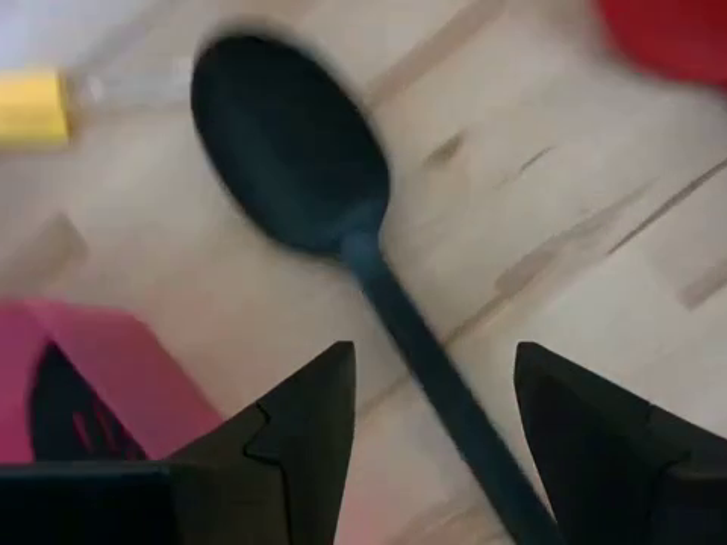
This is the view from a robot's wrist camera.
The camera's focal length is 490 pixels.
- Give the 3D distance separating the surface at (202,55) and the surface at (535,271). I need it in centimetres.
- 18.0 cm
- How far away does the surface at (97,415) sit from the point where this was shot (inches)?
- 9.0 in
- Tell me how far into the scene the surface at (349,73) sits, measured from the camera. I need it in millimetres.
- 232 mm
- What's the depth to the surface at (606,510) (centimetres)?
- 6.8 cm
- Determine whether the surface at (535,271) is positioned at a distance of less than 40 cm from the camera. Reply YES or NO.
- YES
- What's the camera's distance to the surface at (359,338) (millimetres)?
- 234 mm
